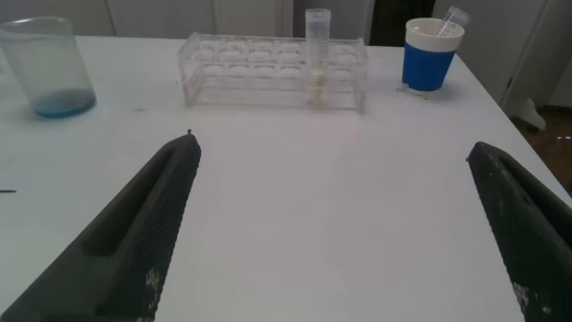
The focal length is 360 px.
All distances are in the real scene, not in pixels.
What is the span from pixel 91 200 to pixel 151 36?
125.3 cm

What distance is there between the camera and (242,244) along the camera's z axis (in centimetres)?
30.8

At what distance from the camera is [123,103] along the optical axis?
0.496 meters

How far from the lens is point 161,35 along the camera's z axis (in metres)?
1.429

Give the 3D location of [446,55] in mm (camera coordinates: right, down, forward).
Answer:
(219, -143, 470)

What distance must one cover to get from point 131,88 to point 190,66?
0.118 m

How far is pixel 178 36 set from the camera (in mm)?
1427

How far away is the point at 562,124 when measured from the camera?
170.6 cm

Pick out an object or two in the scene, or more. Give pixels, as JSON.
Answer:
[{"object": "beaker", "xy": [46, 66]}]

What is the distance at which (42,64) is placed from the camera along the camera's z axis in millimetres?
420

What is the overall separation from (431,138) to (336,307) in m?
0.255

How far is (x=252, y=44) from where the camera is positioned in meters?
0.497

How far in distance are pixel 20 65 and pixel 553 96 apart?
7.103 ft

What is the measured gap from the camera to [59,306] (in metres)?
0.066

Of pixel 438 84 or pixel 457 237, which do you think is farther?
pixel 438 84

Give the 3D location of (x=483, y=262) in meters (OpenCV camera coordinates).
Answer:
(0.167, 0.085, 0.288)

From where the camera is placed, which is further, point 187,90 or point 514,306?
point 187,90

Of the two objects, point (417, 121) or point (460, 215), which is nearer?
point (460, 215)
